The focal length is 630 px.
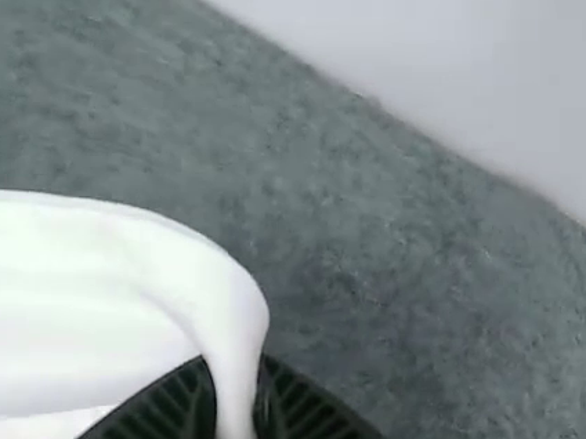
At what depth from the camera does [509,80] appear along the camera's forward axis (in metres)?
0.284

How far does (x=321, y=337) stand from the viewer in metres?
0.269

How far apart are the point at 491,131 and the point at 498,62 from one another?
41 mm

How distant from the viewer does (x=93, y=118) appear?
27.4 centimetres

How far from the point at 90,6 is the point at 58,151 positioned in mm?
75

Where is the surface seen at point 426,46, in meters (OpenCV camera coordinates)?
(0.059, -0.076, 0.285)

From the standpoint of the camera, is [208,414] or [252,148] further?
[252,148]

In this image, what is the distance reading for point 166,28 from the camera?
30.0 centimetres

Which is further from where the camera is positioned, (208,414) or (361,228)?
(361,228)

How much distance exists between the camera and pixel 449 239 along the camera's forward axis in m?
0.306

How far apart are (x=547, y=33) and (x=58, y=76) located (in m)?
0.205

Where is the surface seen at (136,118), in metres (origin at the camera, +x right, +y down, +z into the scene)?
(-0.070, -0.045, 0.280)

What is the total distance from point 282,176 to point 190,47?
76 millimetres

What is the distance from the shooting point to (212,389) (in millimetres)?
122

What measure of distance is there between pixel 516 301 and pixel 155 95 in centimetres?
19.6

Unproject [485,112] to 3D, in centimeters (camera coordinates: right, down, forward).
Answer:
(9.0, -5.0, 30.2)

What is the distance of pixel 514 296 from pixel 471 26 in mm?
127

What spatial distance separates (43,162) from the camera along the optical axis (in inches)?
10.25

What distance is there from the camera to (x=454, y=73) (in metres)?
0.291

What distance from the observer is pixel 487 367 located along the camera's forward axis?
28.8 centimetres
